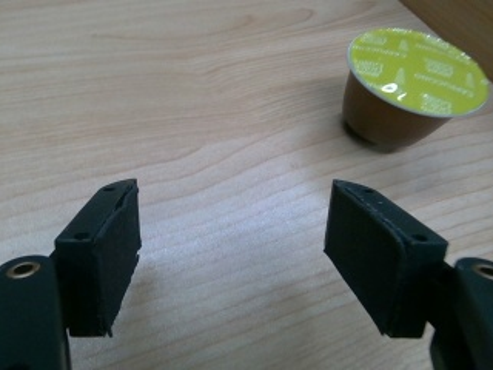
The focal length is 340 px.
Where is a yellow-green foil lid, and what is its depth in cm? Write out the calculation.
Position in the image: (409, 67)
Edges: (349, 49), (487, 95)
Span in the image = sqrt((487 - 349)^2 + (95 - 49)^2) = 145 px
Physical span ≈ 5.3 cm
Depth = focal length * physical span / span in the image = 340 * 5.3 / 145 = 12.4 cm
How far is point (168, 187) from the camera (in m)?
0.137
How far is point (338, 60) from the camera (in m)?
0.190
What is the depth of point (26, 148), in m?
0.143
